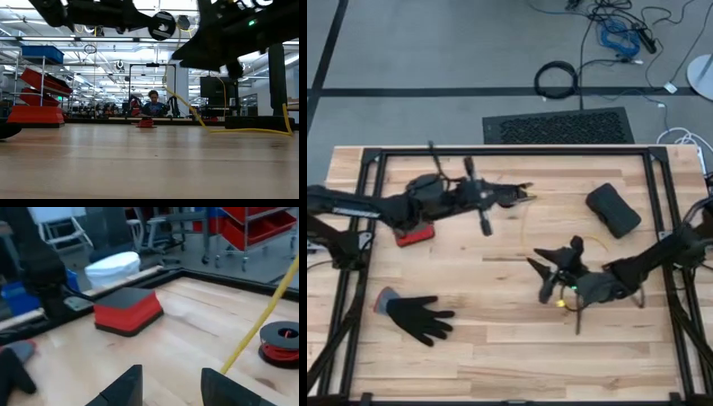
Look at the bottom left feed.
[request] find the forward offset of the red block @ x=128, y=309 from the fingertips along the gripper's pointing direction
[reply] 314 mm
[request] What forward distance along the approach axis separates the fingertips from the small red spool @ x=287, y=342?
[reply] 167 mm
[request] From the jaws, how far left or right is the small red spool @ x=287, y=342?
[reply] Right 156 mm
